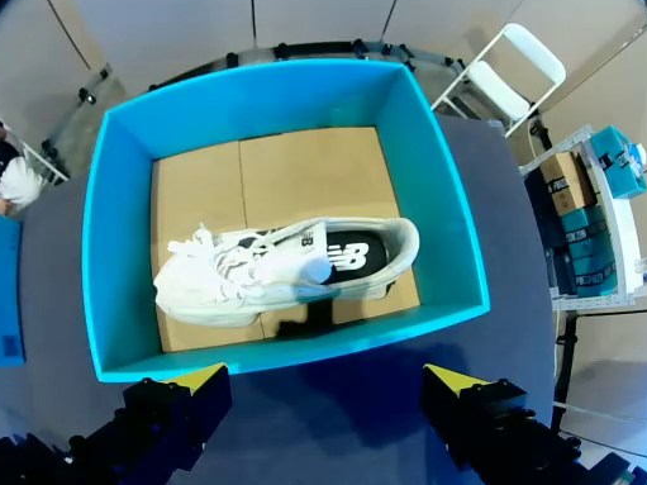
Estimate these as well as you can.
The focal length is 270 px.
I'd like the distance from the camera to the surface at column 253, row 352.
Maybe 216 millimetres.
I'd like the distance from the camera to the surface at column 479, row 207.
Maybe 395 millimetres.
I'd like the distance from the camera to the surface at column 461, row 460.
Maybe 60 millimetres.
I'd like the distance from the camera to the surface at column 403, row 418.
Maybe 301 millimetres.
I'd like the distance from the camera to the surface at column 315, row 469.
Maybe 270 millimetres.
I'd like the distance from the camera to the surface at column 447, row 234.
Maybe 262 millimetres.
